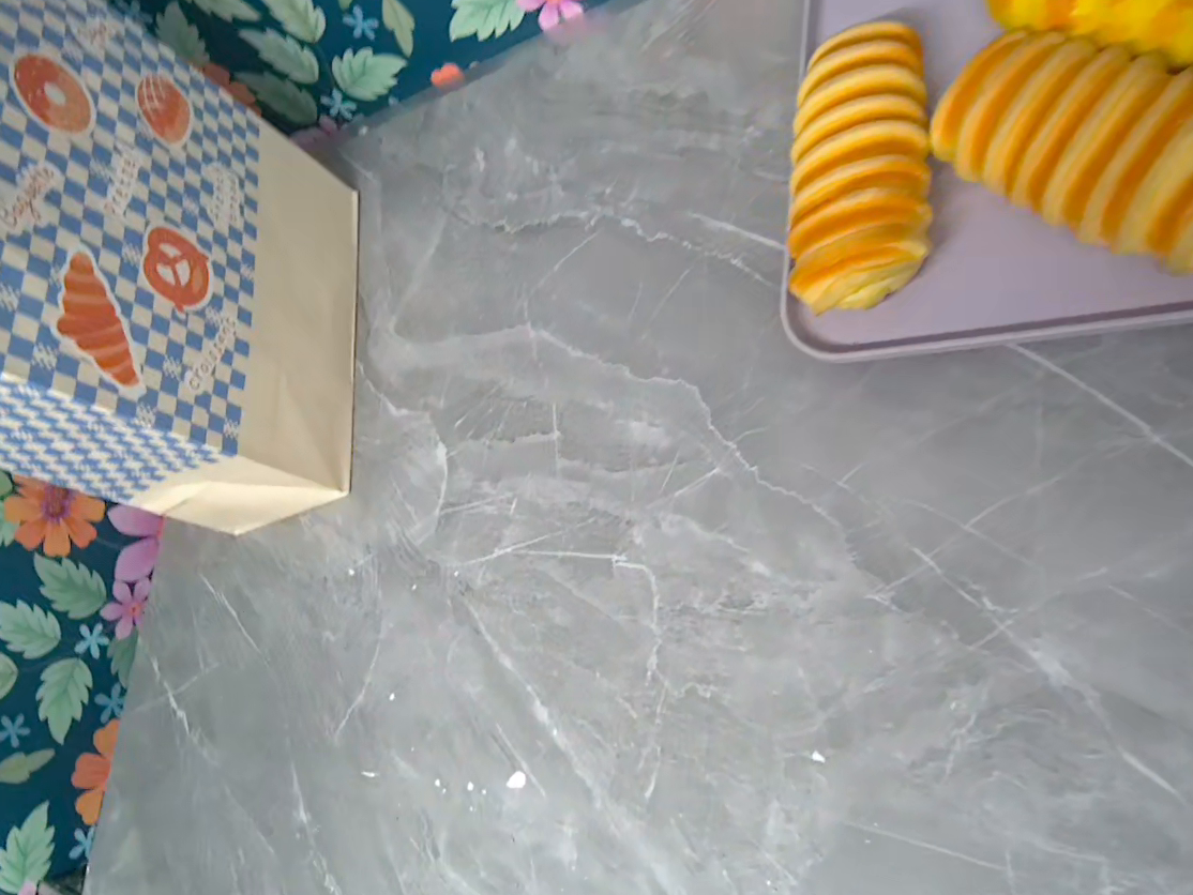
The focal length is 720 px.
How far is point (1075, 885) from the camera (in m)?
0.282
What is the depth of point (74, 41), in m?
0.468
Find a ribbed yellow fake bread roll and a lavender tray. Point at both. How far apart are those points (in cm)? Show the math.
Ribbed yellow fake bread roll: pixel (861, 111), depth ≈ 35.8 cm
Lavender tray: pixel (1011, 281), depth ≈ 33.8 cm
Gap across the image ≈ 10.5 cm
Depth gap = 35.8 − 33.8 = 2.0 cm
Straight-line distance = √(gap across the image² + depth gap²) = √(10.5² + 2.0²) = 10.7 cm
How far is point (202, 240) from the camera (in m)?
0.523
